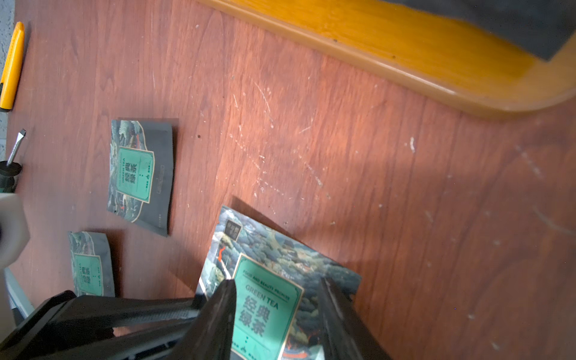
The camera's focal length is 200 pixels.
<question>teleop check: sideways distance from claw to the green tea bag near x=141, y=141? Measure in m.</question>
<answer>0.111 m to the left</answer>
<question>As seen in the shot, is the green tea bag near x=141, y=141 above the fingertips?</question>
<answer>Yes</answer>
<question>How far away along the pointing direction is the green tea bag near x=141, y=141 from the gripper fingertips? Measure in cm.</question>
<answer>About 9.3 cm</answer>
